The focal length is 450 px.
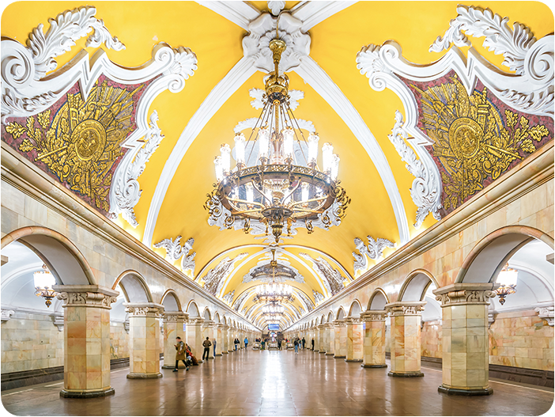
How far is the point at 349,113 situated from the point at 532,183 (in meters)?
4.28

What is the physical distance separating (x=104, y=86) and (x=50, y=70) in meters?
1.10

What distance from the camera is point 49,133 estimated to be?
669 centimetres

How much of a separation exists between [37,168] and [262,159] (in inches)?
128

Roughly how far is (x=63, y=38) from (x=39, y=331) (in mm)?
10913

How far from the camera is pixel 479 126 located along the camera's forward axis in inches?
280

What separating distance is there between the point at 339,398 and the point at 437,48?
6427 mm

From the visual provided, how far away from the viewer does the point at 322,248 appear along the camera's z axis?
65.4 ft

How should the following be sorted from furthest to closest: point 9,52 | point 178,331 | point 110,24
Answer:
point 178,331, point 110,24, point 9,52

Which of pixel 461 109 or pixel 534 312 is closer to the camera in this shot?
pixel 461 109

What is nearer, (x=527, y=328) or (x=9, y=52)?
(x=9, y=52)

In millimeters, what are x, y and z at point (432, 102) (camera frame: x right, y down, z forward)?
(2671, -1831, 7785)

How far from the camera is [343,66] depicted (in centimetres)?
830

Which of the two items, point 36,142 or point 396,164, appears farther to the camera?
point 396,164

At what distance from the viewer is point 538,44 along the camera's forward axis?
214 inches

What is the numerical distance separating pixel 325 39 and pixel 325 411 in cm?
621

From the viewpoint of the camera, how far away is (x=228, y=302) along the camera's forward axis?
102 ft

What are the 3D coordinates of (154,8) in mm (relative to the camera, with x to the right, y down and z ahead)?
(-1790, -2912, 6559)

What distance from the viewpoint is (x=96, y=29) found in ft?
20.6

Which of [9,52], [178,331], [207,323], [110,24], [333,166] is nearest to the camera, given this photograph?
[9,52]

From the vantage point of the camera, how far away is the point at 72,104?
6.86 meters

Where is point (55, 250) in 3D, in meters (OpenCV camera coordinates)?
(-3.89, 0.73, 7.89)

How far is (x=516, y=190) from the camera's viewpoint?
6.64 m
